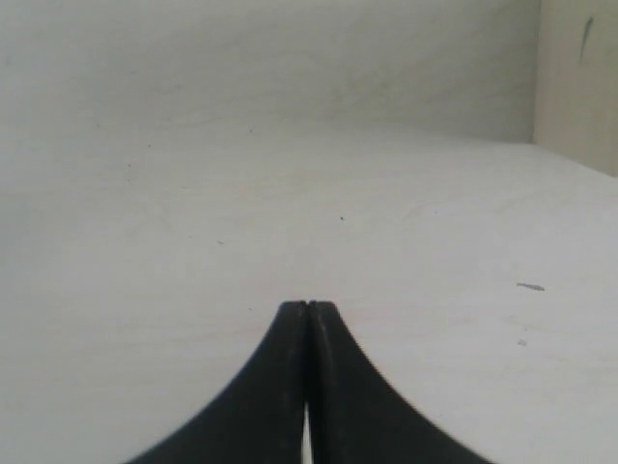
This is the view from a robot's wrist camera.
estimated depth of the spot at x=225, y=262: 26.1 cm
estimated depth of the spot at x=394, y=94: 22.8 cm
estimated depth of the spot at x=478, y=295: 25.0 cm
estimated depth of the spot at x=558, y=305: 24.7 cm
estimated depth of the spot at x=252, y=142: 24.2 cm
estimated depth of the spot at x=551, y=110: 20.4 cm
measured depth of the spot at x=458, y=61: 22.1 cm
